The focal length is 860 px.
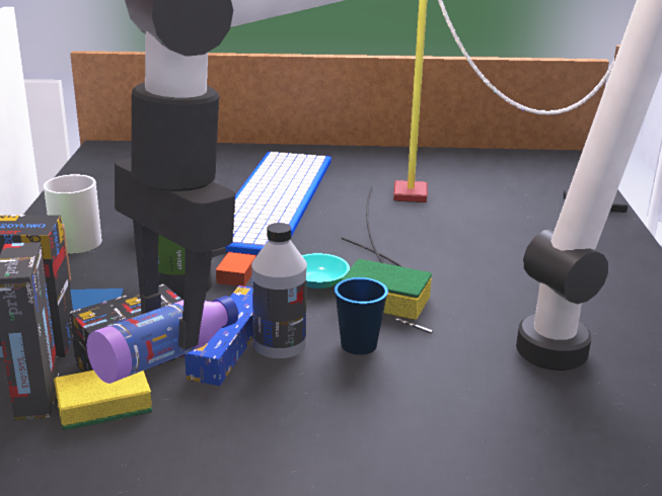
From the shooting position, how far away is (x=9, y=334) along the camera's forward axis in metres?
0.910

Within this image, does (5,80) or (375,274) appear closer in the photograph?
(375,274)

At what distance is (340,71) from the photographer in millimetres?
1751

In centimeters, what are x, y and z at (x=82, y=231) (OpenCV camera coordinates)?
(-38.5, -2.6, 132.8)

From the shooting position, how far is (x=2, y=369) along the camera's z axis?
3.433 ft

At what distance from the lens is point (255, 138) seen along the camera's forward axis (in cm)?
181.5

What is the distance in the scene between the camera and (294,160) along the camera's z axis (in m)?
1.691

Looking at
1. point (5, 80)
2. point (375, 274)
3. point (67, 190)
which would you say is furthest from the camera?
point (5, 80)

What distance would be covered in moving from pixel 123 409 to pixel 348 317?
29.3 cm

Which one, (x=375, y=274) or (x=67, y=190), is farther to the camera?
(x=67, y=190)

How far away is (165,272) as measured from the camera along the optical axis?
119.6 centimetres

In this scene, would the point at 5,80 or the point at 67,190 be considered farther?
the point at 5,80

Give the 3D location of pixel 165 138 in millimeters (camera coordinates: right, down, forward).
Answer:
(-137, -91, 709)

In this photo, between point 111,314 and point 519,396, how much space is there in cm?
49.4

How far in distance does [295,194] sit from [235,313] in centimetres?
68.1

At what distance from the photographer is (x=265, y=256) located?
3.423 ft

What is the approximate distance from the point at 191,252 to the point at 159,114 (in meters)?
0.125

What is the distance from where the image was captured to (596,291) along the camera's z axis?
1.049 metres

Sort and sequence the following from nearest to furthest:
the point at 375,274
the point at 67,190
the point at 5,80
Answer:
1. the point at 375,274
2. the point at 67,190
3. the point at 5,80

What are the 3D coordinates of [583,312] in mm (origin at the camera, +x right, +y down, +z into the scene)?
(348, 89, 1209)

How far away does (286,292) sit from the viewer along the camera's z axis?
1.045 m

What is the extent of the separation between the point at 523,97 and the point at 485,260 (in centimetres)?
55.5

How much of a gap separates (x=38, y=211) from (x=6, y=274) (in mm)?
624
